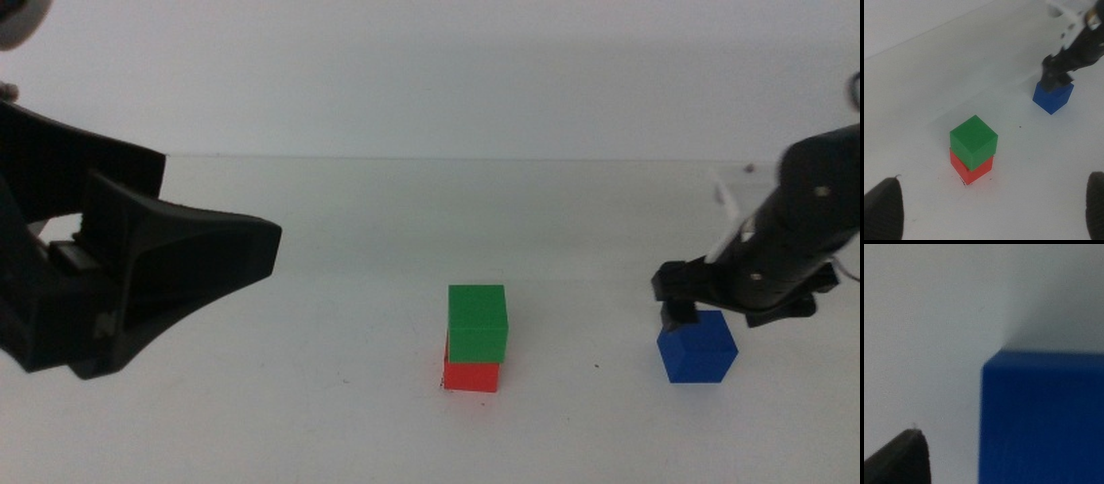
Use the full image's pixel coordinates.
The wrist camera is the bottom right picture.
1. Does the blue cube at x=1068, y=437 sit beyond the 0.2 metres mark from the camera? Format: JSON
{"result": false}
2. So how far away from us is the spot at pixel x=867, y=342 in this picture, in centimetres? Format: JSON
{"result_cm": 17.8}
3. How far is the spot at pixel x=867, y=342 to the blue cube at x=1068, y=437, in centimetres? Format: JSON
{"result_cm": 8.9}
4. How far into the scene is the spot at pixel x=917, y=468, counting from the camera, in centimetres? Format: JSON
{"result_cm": 11.3}
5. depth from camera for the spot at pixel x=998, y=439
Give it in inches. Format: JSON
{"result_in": 5.0}
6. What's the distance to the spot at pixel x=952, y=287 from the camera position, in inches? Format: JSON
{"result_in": 6.8}
